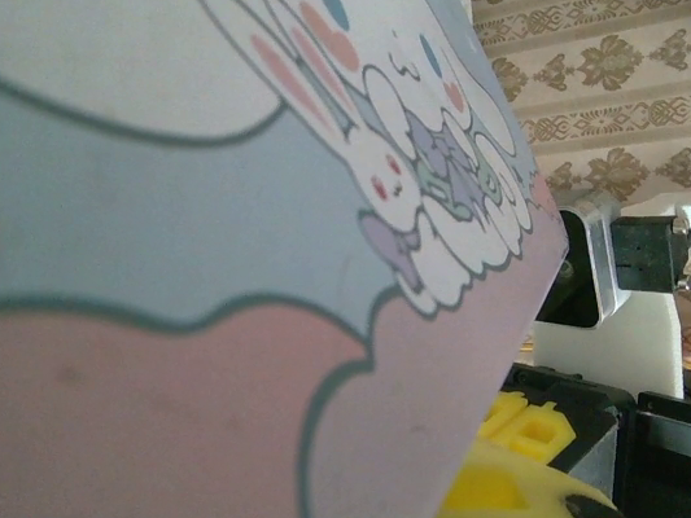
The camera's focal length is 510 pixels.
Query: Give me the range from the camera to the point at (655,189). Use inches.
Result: approx. 24.1 inches
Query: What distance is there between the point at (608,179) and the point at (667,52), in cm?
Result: approx. 16.2 centimetres
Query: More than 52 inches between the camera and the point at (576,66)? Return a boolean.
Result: false
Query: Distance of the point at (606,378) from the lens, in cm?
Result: approx. 17.6 centimetres
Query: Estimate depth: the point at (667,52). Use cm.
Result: approx. 59.2 centimetres
